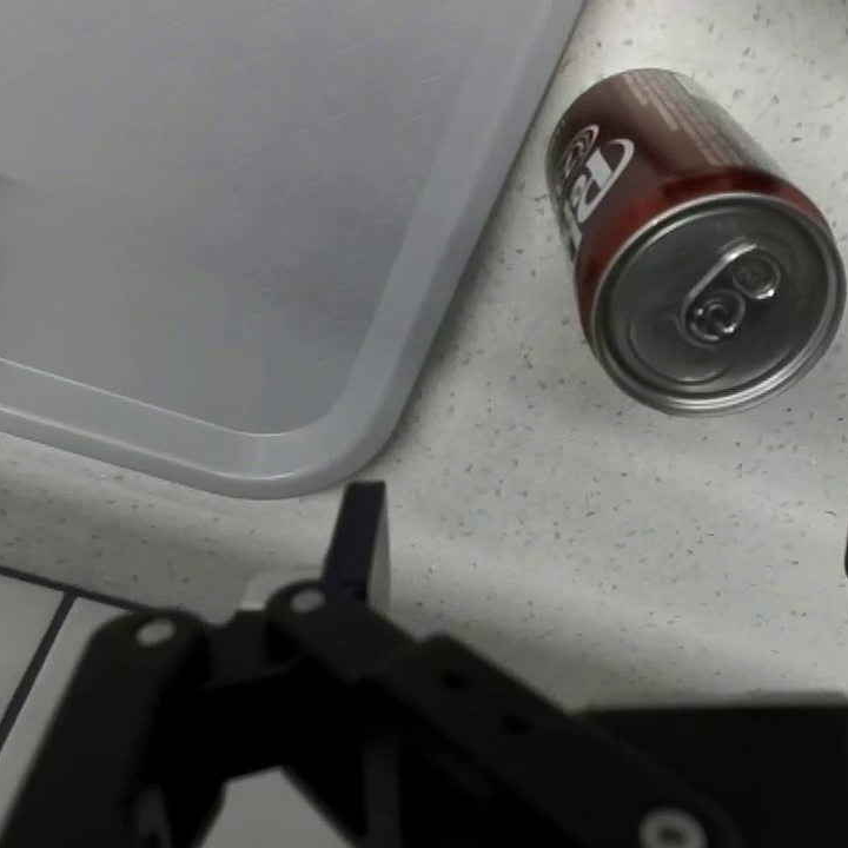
Input: Need depth of the red can @ column 690, row 253 from the camera. (in inches) Roughly is fine. Number only.
Output: 7
Input: how wide is the red can @ column 690, row 253, more than 1 inch? Write 1 for yes and 0 for no.
Output: 1
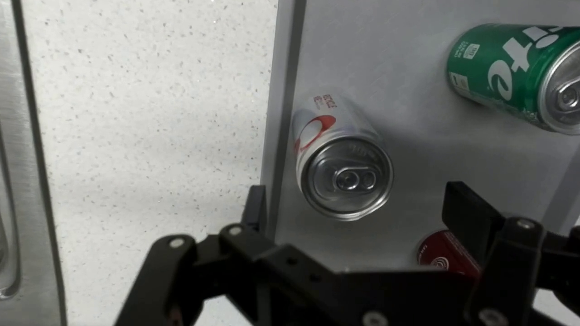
Input: Need depth of the red can @ column 444, row 251 from the camera. (in inches) Roughly is fine. Number only.
Output: 12
Input: how wide is the silver can @ column 337, row 125, more than 0.88 inches? Write 1 for yes and 0 for no.
Output: 1
